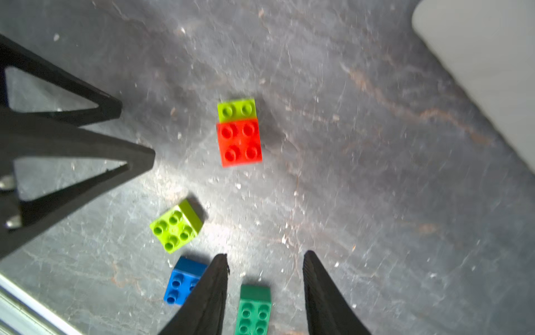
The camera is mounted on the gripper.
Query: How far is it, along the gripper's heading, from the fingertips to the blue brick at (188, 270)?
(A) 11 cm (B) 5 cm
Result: (B)
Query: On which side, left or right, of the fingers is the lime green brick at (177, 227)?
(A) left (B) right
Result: (A)
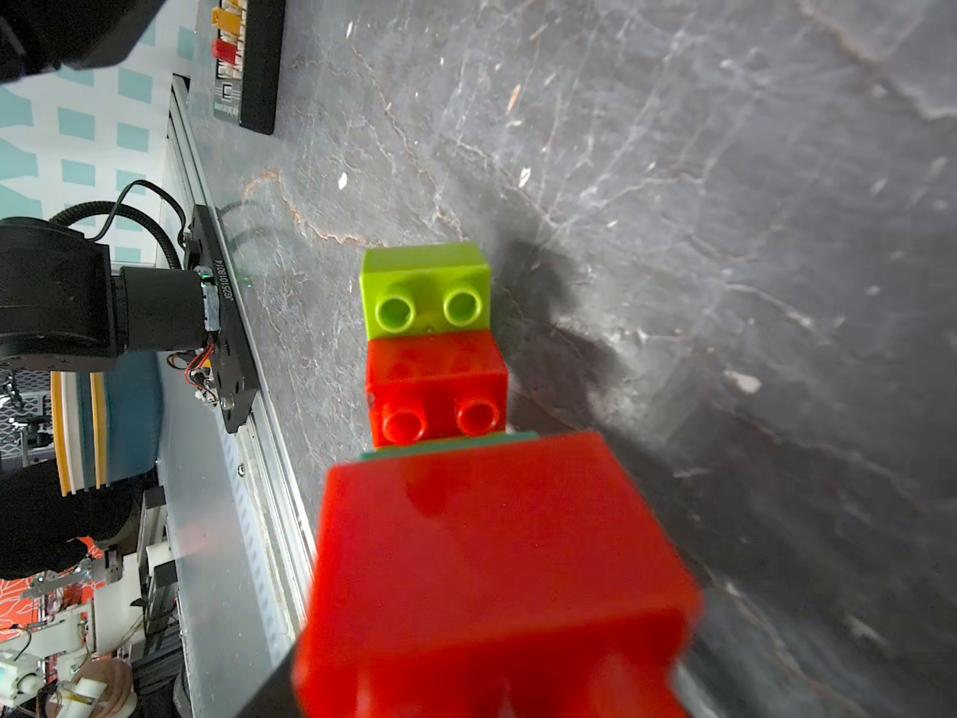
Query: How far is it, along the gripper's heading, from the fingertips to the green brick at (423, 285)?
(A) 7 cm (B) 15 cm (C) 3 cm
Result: (C)
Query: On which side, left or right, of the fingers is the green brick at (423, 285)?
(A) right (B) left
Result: (B)
